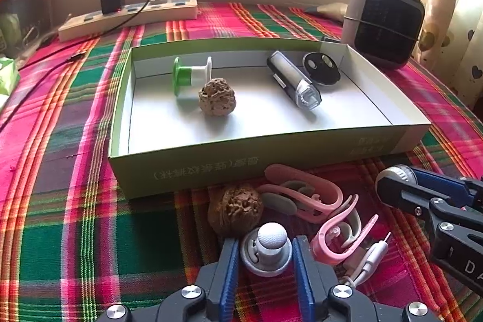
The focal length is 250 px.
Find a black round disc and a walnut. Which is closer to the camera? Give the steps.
Black round disc: pixel (321, 68), depth ≈ 23.9 cm
Walnut: pixel (217, 102), depth ≈ 16.7 cm
Comparison: 16.7 < 23.9
Answer: walnut
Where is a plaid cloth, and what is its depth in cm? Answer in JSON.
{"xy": [61, 229], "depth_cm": 11.3}
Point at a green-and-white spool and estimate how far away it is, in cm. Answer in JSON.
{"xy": [192, 76], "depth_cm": 18.2}
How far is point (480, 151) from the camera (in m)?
0.251
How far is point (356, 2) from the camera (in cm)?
26.0
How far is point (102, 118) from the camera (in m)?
0.172
